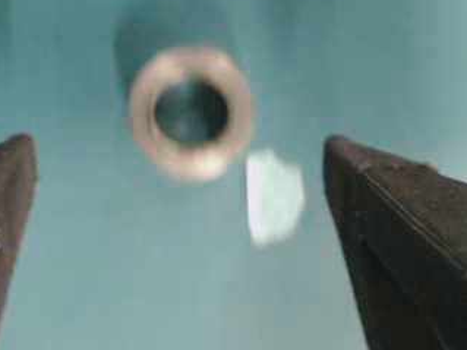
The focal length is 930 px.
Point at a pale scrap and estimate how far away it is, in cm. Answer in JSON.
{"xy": [271, 196], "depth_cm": 19.5}
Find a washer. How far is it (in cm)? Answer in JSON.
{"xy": [191, 112], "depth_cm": 18.5}
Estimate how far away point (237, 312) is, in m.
0.199
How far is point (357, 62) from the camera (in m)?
0.193
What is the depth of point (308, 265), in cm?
19.7
